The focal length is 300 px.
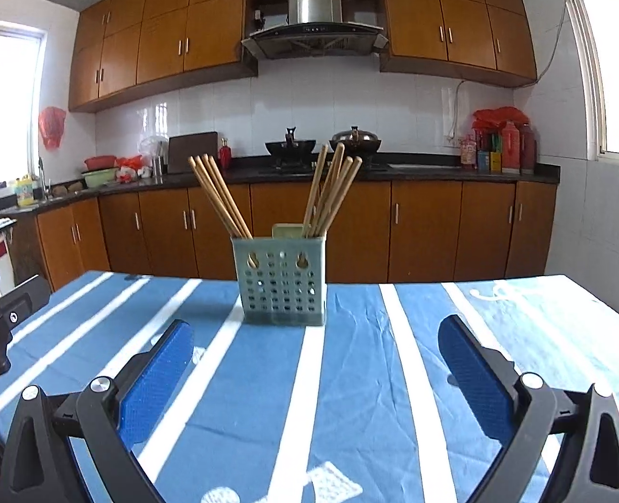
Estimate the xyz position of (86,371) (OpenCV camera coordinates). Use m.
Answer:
(-0.303, 0.168, 0.292)

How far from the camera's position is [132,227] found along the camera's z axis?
1631mm

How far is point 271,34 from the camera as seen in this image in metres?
1.32

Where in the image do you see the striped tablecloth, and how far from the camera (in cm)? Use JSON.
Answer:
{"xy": [356, 403], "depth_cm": 28.1}

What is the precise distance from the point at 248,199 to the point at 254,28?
1234mm

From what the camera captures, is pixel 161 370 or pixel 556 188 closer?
pixel 161 370

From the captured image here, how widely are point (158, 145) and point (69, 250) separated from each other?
1.05 meters

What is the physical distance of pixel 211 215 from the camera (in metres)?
1.56

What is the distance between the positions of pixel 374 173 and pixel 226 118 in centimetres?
117.8

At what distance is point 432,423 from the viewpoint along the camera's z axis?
241 millimetres

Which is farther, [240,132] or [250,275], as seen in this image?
[240,132]

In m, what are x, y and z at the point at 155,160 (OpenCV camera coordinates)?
(-1.174, -0.675, 1.943)

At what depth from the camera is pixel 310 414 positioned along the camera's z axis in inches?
10.66

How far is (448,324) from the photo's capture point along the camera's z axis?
0.10 metres

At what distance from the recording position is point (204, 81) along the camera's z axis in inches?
69.28

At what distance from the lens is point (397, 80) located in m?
1.73

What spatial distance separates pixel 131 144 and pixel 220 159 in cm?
90.2

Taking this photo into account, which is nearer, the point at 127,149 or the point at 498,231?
the point at 498,231
